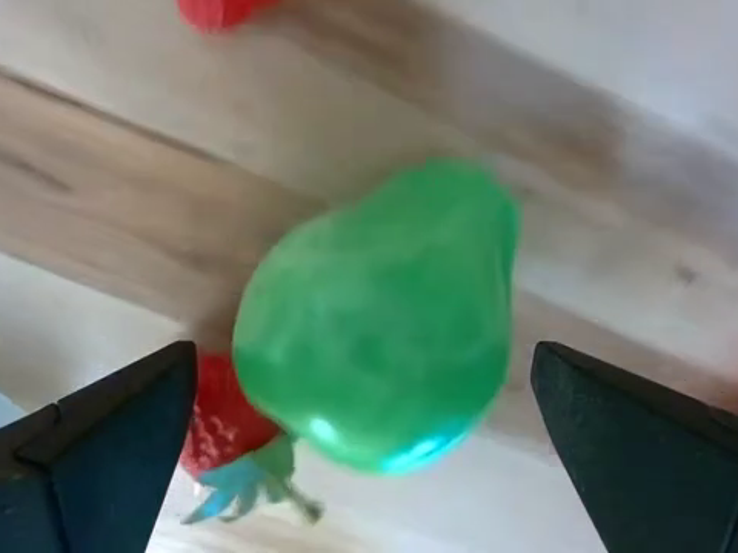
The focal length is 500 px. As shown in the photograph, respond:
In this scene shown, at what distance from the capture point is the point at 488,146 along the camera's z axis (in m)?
0.11

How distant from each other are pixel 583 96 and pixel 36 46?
112 mm

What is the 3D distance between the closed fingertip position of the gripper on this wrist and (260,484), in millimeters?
44

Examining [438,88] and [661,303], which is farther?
[661,303]

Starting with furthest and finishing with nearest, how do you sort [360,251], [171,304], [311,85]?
[171,304] > [311,85] > [360,251]

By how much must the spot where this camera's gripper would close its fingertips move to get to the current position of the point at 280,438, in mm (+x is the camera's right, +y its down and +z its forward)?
(-24, 20, 11)

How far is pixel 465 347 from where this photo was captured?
0.08 m

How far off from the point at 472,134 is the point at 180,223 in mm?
68

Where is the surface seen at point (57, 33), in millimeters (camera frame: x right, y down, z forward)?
(-63, -50, 96)

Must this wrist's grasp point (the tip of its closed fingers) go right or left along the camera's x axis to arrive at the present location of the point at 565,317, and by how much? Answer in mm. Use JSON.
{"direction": "right", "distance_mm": 46}

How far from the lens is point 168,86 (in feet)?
0.33

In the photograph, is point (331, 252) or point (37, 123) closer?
point (331, 252)

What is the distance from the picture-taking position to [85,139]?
105 mm

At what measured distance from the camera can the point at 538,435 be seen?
0.14 metres

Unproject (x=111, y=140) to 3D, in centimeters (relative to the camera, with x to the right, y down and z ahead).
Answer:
(-5.7, -3.0, 10.5)

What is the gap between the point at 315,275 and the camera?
7.8 cm

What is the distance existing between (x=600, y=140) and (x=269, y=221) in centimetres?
7.3

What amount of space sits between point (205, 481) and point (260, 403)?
5.0 centimetres

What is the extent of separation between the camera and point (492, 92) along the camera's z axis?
103 mm

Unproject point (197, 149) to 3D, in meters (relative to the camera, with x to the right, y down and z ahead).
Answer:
(-0.038, -0.028, 0.107)

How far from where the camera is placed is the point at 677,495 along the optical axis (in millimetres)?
73

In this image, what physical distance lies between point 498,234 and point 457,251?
1.5 centimetres

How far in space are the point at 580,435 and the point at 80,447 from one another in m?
0.08

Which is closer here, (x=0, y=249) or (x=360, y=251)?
(x=360, y=251)

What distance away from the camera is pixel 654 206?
0.372 feet

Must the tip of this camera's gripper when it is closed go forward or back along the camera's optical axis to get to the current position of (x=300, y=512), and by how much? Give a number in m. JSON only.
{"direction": "forward", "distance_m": 0.035}

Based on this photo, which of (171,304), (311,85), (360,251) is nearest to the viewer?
(360,251)
